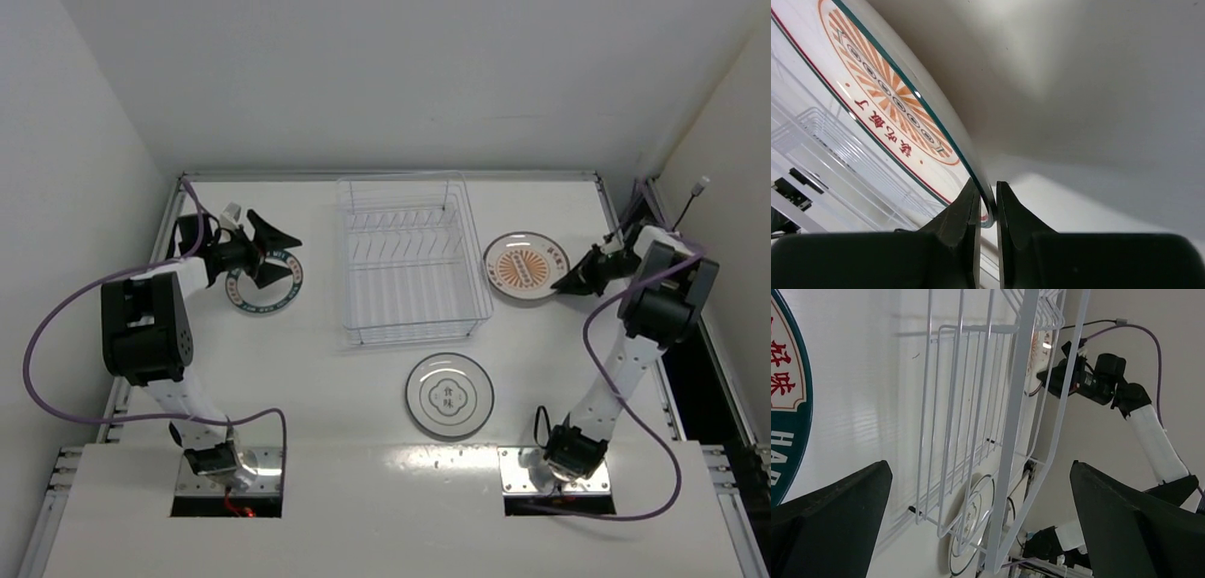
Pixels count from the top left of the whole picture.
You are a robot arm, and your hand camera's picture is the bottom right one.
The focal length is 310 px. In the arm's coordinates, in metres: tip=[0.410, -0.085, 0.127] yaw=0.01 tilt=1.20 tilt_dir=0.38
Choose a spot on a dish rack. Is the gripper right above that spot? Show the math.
Dish rack: at (998, 397)
Going straight down, the gripper lands at: (795, 421)
Offset right in the image ≈ 0.358 m
Offset up in the image ≈ -0.139 m (measured parallel to the ground, though from here the point appears above the landing spot)
Image right, in the arm's axes = (cos(yaw), sin(yaw)) = (cos(0.01), sin(0.01)) = (1.000, 0.010)
Image up, in the arm's axes = (-sin(yaw), cos(yaw)) = (-0.010, 1.000)
Move = offset right × image right + offset up × image up = 0.358 × (1.000, 0.010) + (-0.139) × (-0.010, 1.000) = (0.359, -0.135) m
New position = tip + move = (0.410, -0.085) + (0.359, -0.135) = (0.769, -0.220) m
Distance to move = √(0.359² + (-0.135)²) = 0.384 m
Lined up (within 0.02 m)? 0.384 ≥ 0.02, so no
